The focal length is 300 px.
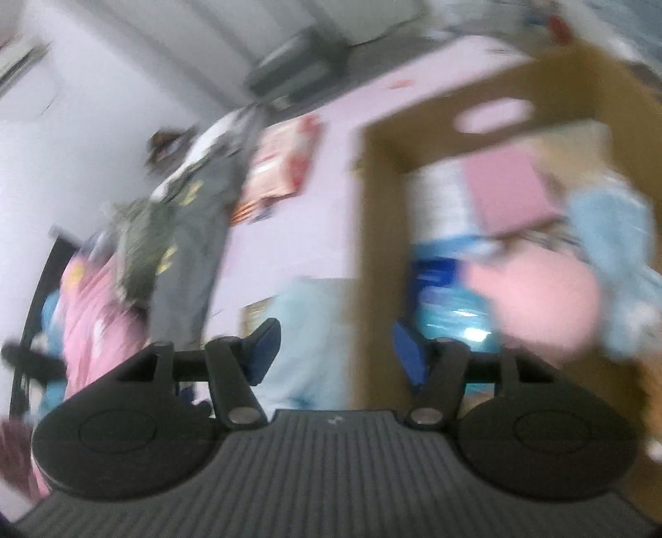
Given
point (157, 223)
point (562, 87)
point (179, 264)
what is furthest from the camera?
point (157, 223)

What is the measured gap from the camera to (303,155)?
22.26 inches

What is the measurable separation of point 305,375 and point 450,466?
210 mm

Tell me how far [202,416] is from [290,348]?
0.205 metres

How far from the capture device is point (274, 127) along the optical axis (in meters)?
0.747

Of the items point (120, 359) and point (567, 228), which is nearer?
point (567, 228)

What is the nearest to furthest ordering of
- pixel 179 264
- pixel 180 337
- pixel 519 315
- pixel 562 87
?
pixel 519 315 → pixel 562 87 → pixel 180 337 → pixel 179 264

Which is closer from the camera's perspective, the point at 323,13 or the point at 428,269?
the point at 428,269

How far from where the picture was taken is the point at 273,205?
1.914ft

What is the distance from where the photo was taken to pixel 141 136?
243.4cm

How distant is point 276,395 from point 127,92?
3.032 meters

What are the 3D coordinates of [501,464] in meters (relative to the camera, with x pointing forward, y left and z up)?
(0.041, -0.030, -0.039)

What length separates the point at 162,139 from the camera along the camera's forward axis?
2.474 meters

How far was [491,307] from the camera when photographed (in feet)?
0.717

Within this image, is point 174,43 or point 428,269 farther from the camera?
point 174,43

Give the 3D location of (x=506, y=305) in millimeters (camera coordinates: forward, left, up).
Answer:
(198, -123, -38)

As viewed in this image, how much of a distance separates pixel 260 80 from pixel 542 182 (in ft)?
6.324

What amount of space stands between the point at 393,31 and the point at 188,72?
1850 millimetres

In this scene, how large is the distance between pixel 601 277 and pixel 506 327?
0.094 meters

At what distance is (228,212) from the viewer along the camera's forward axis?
620mm

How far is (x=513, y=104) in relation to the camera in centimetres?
27.7

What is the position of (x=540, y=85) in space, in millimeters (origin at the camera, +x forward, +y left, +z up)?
(235, -213, 175)

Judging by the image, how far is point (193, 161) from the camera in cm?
85.6
